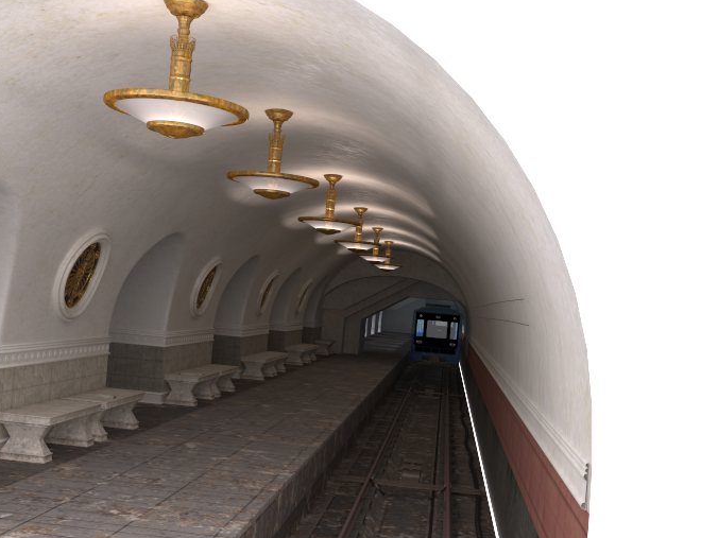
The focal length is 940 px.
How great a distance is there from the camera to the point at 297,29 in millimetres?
6795

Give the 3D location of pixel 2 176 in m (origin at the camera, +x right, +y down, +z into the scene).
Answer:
(-3.28, -0.85, 8.69)

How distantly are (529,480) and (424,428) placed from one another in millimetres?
16402

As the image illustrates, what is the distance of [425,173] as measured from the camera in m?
10.8

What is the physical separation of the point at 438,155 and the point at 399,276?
25611 mm

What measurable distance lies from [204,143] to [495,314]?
548 cm

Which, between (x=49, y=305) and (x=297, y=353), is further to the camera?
(x=297, y=353)

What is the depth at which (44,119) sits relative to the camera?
27.5 ft

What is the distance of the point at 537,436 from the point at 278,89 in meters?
4.11

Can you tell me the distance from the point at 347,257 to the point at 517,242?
81.3 feet

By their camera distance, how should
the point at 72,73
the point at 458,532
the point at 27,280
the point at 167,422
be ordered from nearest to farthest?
the point at 72,73 < the point at 27,280 < the point at 458,532 < the point at 167,422

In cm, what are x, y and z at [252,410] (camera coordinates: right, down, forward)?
(-185, 244, 1618)

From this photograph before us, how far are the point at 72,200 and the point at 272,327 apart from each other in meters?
17.8

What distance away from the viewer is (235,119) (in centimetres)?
671

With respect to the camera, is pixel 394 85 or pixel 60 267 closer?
pixel 394 85

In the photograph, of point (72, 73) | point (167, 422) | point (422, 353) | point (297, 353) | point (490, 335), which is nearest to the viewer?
point (72, 73)

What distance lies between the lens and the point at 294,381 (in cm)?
2241

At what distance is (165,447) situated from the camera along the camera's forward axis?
38.3 feet

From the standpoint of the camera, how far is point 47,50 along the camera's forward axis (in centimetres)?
720

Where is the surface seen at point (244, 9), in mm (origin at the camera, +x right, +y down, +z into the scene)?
(-798, -1814, 6656)

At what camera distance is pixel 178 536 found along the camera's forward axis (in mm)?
7525

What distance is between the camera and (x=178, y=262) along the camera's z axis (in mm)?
15623

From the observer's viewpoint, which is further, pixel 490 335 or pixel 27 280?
pixel 490 335
